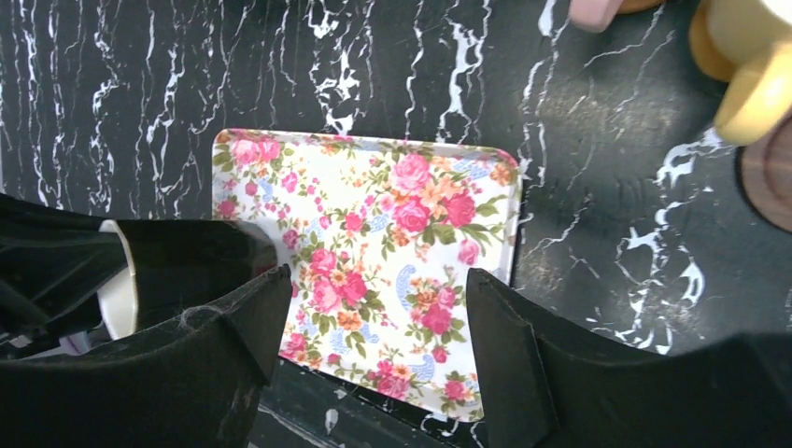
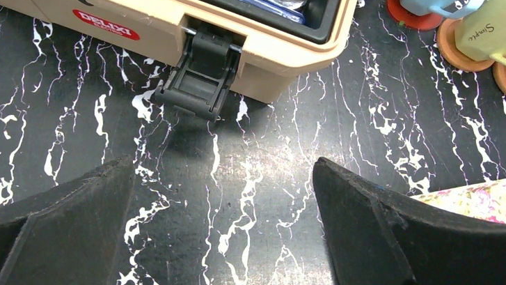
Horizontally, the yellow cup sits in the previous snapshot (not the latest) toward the right.
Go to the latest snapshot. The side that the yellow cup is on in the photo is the right.
